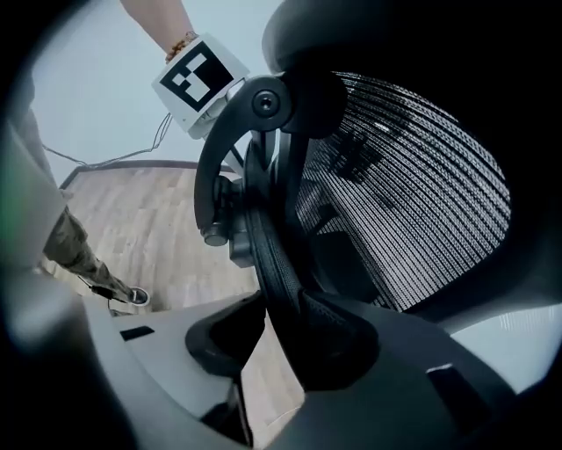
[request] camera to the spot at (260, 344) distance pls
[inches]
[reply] 25 inches
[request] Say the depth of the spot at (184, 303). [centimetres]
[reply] 65 centimetres
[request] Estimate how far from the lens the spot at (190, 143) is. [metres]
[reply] 1.24 metres
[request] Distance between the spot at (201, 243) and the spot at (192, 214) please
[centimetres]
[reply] 32 centimetres
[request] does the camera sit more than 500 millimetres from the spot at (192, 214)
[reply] yes
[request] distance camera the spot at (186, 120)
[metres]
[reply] 0.11 metres
